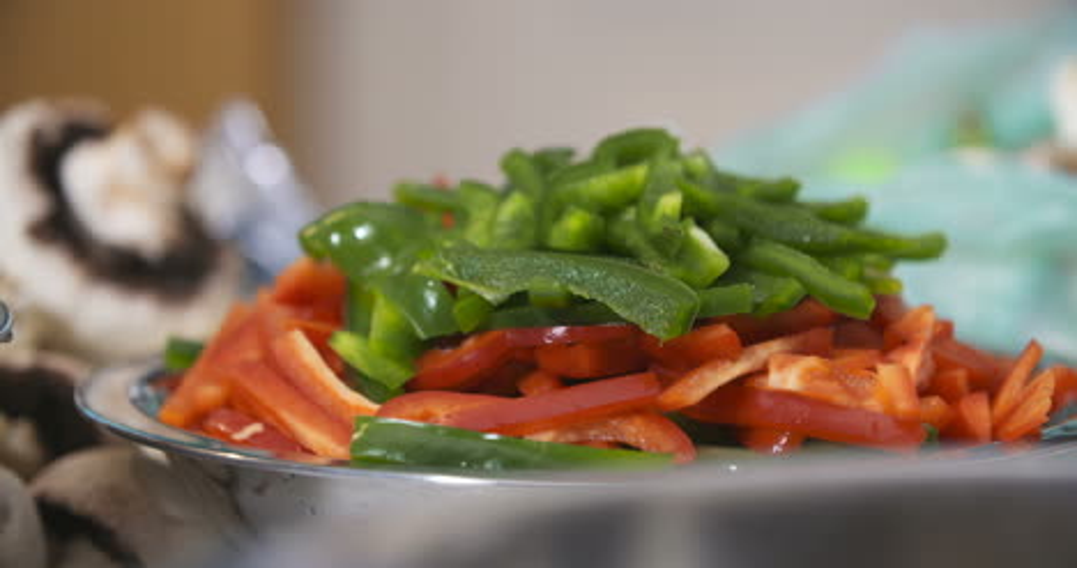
Tell me how far it is between the thin sliced pepper near (479,449) and the red bell pepper slice near (806,417). I need it in m. Answer in JSON.
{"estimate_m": 0.068}

Can you estimate how long the pile of green pepper strip near (594,249) is in m? Answer in JSON.
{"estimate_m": 0.140}

Longest side of the thin sliced pepper near (479,449) — how long in m? Answer in JSON.
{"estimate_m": 0.061}

